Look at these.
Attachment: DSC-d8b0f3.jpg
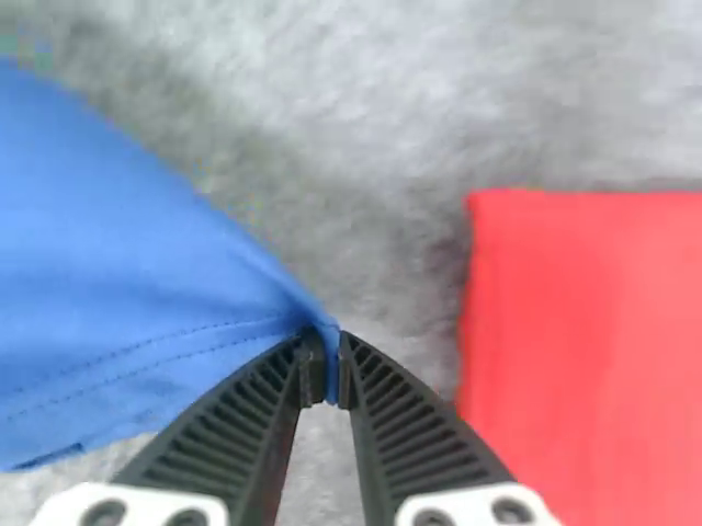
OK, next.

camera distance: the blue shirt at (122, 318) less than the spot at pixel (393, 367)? no
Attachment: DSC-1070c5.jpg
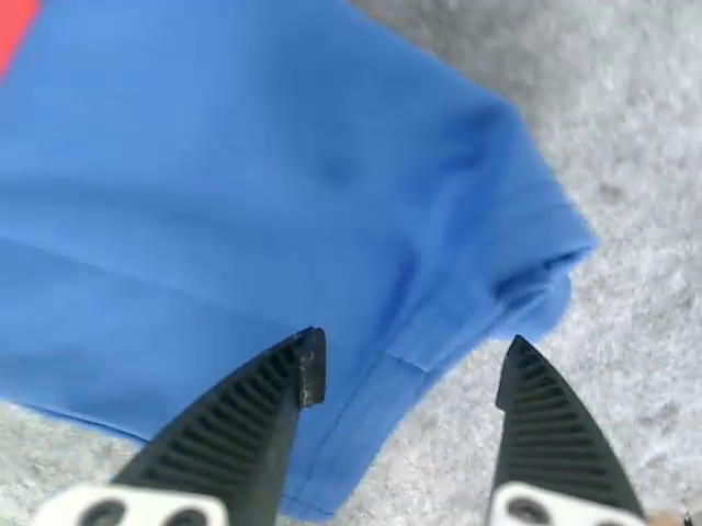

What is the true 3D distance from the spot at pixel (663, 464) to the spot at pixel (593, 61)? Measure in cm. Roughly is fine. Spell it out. nineteen centimetres
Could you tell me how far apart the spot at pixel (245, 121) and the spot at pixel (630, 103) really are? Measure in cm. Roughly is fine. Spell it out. thirteen centimetres
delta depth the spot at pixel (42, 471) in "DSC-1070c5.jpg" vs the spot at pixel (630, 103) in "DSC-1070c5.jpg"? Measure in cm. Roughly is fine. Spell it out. seven centimetres
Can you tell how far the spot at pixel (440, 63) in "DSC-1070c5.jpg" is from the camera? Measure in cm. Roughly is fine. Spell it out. sixteen centimetres
